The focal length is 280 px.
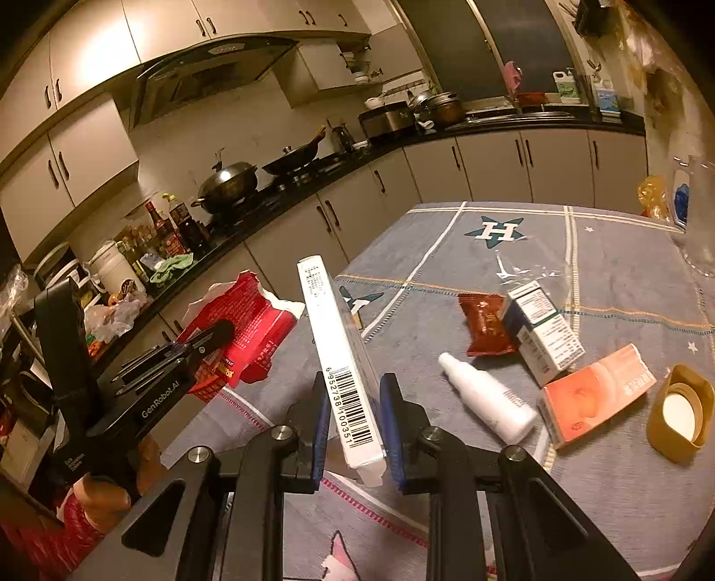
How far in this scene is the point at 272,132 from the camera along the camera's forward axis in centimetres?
137.8

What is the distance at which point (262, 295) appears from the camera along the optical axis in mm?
230

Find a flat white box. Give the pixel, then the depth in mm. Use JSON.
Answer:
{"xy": [344, 370], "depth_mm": 112}

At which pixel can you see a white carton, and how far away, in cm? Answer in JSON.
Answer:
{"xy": [543, 330], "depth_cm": 16.7}

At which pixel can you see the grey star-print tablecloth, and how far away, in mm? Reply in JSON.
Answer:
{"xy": [447, 250], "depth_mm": 384}

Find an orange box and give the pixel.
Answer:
(594, 397)

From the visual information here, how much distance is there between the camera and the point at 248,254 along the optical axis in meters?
0.924

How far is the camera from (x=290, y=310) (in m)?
0.224

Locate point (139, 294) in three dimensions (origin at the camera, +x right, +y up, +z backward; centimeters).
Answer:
(-70.8, 4.9, -70.8)

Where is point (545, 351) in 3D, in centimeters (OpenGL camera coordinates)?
(13.9, -3.1, -16.1)

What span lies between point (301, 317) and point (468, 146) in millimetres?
1378

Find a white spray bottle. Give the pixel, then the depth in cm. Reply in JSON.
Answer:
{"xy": [486, 397], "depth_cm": 17.2}

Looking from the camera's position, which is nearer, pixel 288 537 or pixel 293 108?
pixel 288 537

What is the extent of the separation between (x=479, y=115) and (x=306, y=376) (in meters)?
1.965

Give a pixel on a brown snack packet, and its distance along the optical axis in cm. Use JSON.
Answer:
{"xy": [486, 326], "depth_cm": 21.6}

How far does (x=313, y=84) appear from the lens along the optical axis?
1.207 metres

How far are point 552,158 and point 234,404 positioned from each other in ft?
5.012

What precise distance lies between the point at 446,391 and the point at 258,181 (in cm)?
154.6

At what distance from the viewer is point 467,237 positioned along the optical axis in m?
0.393

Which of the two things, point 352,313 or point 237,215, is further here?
point 237,215

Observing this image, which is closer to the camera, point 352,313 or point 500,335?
point 500,335

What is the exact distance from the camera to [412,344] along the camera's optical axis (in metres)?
0.273

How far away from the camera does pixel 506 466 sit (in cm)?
6.2
